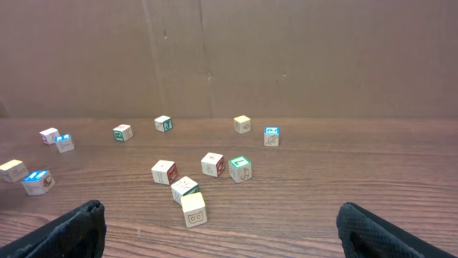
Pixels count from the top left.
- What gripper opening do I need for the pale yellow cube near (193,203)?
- Roughly 1.1 in
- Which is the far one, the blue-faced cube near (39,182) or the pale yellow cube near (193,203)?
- The blue-faced cube
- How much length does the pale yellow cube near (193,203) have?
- Roughly 1.6 in
